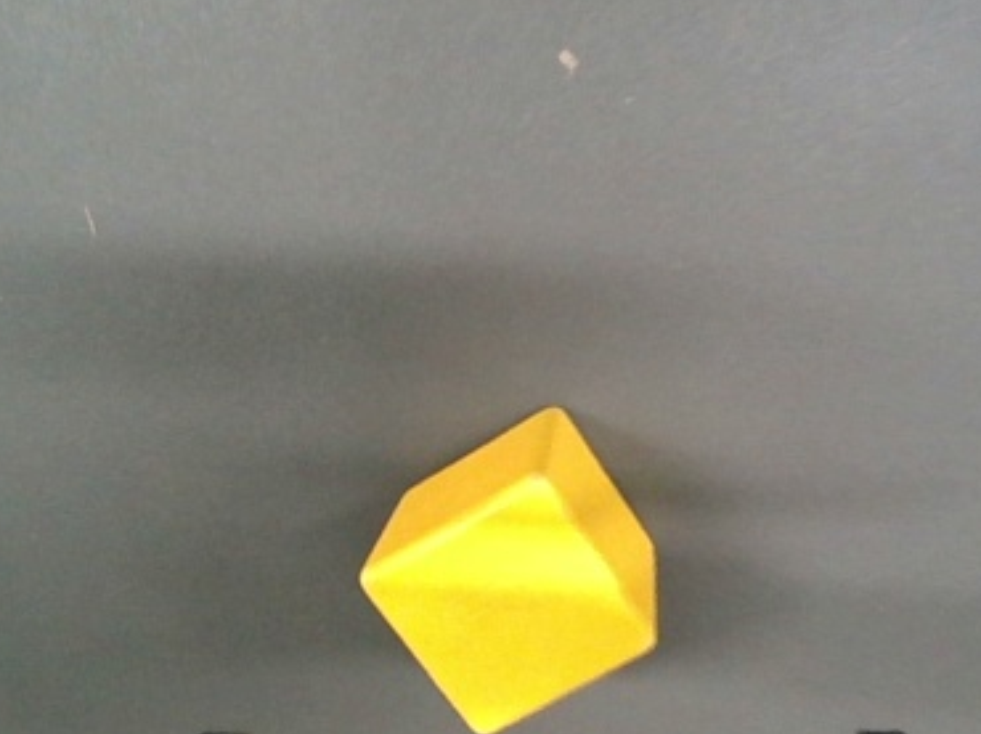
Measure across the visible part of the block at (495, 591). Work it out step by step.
Actual size ≈ 6.7 cm
Edge pixels: (405, 648), (630, 507)
Size in the image = √((630 − 405)² + (648 − 507)²) = 266 px
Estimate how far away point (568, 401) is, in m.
0.268
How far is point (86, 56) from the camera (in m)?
0.246
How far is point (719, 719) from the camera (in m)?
0.294
